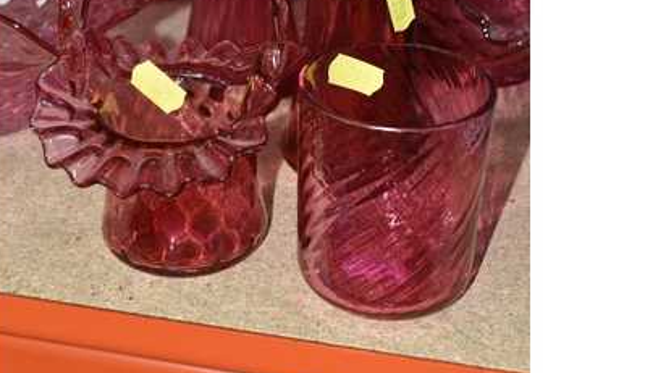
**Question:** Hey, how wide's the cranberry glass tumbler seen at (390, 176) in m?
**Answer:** 0.07 metres

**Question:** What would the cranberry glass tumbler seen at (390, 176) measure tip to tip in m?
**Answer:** close to 0.10 metres

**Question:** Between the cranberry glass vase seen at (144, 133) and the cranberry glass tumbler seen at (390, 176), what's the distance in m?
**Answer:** Around 0.13 metres.

